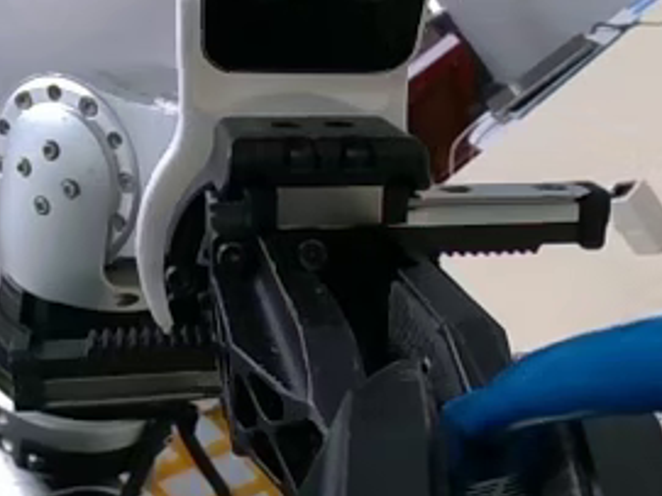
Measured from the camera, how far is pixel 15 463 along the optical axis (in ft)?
1.134

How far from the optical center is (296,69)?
6.73 inches

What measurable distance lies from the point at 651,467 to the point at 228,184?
107 millimetres

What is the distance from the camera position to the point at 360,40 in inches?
6.68

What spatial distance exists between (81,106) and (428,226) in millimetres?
133

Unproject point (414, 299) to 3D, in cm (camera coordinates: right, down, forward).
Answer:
(1.3, 0.8, 14.5)

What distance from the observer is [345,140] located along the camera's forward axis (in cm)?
16.6

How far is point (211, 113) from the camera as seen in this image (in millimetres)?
175

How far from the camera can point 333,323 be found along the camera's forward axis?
5.37 inches

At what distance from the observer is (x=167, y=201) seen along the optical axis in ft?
0.608

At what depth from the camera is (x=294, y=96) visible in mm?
174

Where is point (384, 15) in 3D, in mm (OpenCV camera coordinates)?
(9, -40, 168)

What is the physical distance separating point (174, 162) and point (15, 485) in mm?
209

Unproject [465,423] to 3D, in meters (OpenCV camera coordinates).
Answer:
(0.011, 0.015, 0.081)

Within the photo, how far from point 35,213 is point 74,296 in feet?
0.084

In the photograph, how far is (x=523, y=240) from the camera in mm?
195

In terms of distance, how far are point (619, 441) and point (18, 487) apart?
0.310 m

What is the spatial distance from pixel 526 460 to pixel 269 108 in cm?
10.8
